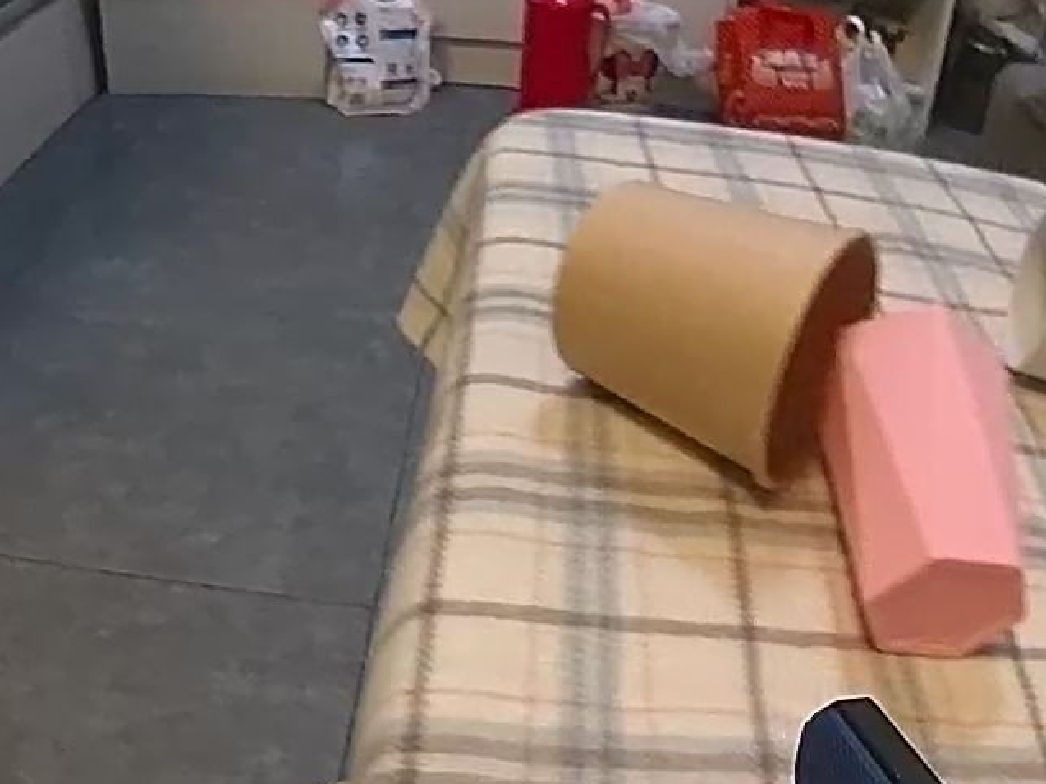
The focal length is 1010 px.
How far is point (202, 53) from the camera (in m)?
1.92
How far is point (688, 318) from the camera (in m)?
0.29
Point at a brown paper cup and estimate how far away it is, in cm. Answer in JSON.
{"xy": [705, 311], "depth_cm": 29.2}
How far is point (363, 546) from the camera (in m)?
1.01
